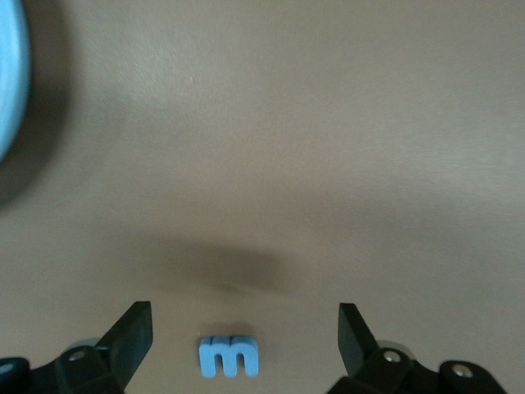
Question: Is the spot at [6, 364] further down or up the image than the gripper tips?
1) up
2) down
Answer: 2

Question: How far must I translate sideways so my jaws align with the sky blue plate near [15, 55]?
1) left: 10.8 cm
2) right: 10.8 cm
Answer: 1

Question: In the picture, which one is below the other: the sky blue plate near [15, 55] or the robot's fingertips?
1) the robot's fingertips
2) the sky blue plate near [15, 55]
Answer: 1

